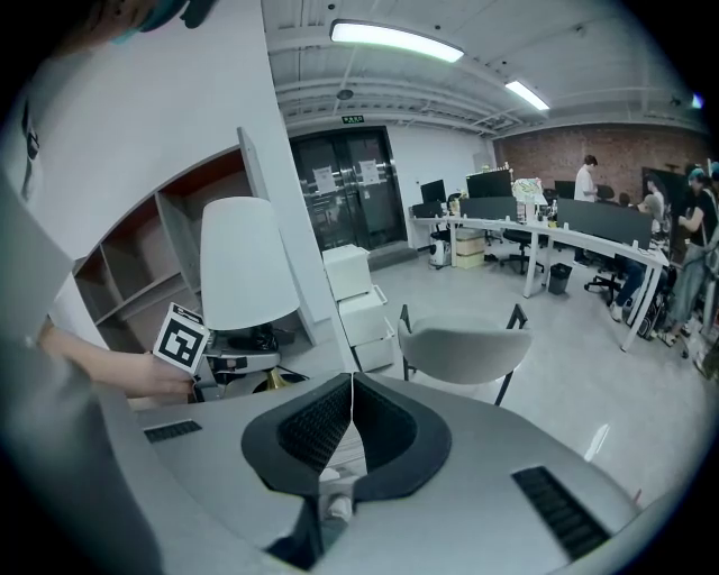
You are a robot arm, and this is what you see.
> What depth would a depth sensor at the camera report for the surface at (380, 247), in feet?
10.9 ft.
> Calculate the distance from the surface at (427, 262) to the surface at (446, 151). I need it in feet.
8.6 ft.
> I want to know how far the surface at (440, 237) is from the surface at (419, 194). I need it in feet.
3.8 ft.
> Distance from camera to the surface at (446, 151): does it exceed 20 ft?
No.
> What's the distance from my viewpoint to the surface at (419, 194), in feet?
10.1 ft.
